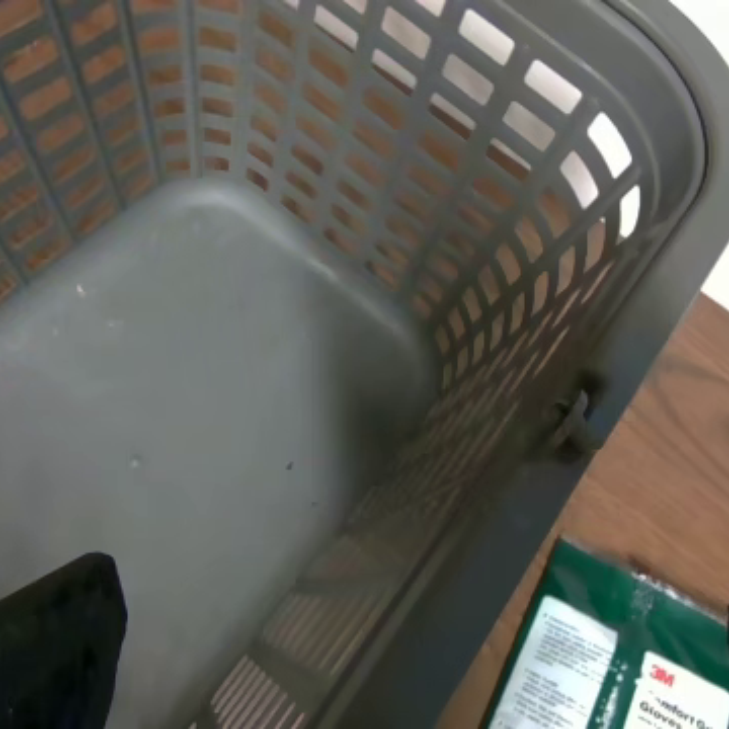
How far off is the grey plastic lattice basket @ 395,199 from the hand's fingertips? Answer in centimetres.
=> From the end effector fingertips to the grey plastic lattice basket @ 395,199 it is 32.1 cm.
